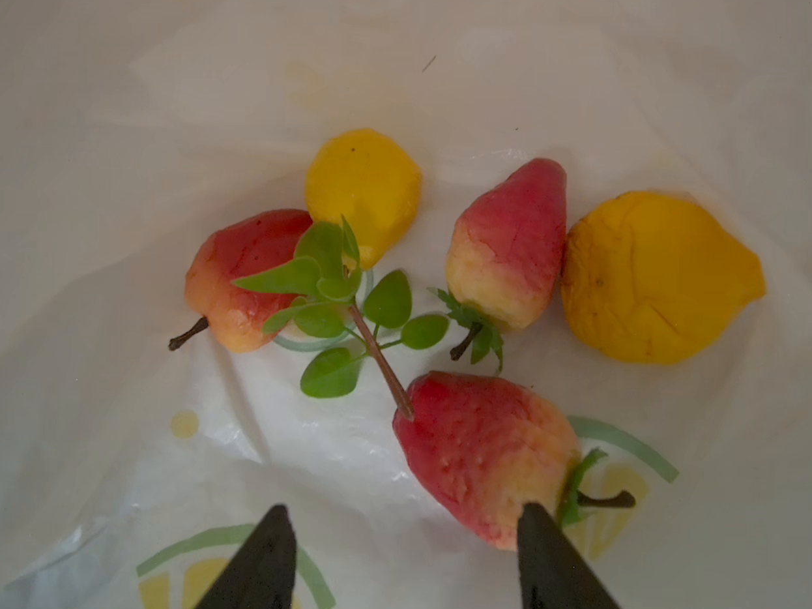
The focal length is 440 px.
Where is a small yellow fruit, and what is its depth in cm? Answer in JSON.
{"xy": [365, 190], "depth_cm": 20.7}
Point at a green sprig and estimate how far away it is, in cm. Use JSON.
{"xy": [341, 304], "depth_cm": 19.5}
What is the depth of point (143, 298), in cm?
23.9
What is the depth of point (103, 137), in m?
0.277
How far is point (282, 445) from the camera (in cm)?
20.5
